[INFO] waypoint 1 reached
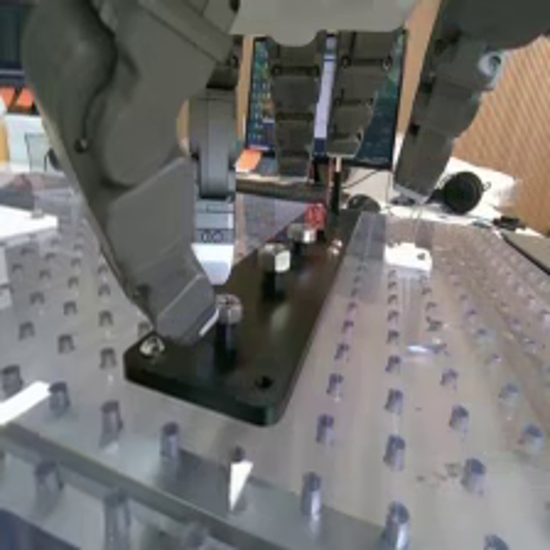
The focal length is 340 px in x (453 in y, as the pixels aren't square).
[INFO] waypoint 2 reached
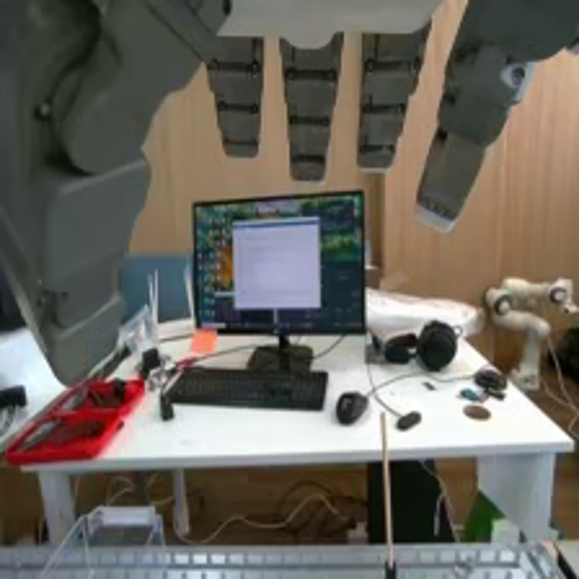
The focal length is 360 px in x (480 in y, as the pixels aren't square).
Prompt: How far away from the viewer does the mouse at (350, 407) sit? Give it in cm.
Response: about 83.3 centimeters

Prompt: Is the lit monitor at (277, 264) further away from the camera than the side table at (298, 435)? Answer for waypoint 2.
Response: yep

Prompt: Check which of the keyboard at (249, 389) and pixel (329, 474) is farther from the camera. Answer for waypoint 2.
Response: pixel (329, 474)

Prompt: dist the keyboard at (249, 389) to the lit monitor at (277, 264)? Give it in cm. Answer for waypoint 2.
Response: about 29.8 centimeters

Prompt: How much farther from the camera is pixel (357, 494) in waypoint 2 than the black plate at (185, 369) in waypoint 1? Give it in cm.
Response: 156.4 centimeters

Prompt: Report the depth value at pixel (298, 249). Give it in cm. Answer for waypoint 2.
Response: about 107.5 centimeters

